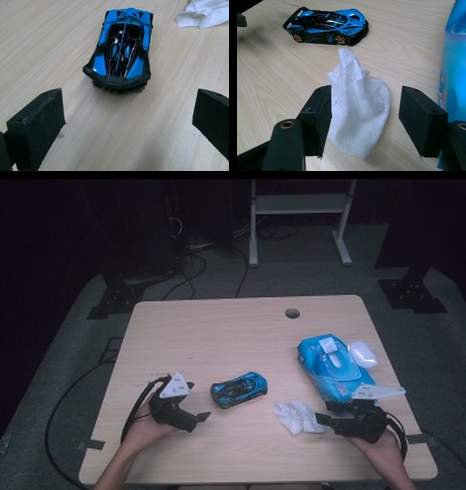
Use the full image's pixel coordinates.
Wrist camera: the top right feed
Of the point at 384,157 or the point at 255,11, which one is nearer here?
the point at 384,157

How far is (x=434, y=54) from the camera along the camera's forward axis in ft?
0.639

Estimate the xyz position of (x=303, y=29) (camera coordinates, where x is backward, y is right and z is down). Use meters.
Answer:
(-0.262, -0.081, -0.095)

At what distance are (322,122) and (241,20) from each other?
0.256 meters

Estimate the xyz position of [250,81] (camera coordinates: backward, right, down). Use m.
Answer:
(-0.257, -0.169, -0.008)

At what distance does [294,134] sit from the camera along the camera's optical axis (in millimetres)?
60

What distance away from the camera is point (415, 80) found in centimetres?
18.0

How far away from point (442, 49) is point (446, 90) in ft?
0.347

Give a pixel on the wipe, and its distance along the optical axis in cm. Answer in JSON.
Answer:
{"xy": [359, 107], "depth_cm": 15.9}

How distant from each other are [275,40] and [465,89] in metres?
0.333

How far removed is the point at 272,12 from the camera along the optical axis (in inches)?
16.32

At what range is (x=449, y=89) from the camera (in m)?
0.108

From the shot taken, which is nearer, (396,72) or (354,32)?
(396,72)

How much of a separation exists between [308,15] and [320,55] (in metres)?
0.086

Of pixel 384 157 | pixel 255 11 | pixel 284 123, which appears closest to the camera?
pixel 284 123

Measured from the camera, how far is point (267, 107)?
212 mm

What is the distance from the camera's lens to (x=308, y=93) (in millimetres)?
208

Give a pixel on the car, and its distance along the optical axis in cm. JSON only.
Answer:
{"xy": [326, 27], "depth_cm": 25.2}

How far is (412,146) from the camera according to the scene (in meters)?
0.139
